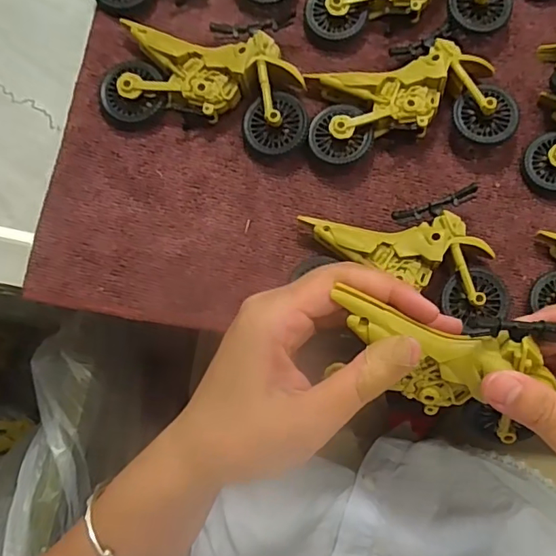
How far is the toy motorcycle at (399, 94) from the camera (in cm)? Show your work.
Endpoints: (308, 133), (516, 102)
True span ~ 11.9 cm
Apparent span = sqrt((516 - 308)**2 + (133 - 102)**2) = 210 px
Focal length ~ 520 px
Depth = focal length * true span / apparent span = 520 * 11.9 / 210 = 29.5 cm
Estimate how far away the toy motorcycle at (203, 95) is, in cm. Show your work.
Endpoints: (102, 81), (307, 122)
True span ~ 11.8 cm
Apparent span = sqrt((307 - 102)**2 + (122 - 81)**2) = 209 px
Depth = focal length * true span / apparent span = 520 * 11.8 / 209 = 29.4 cm
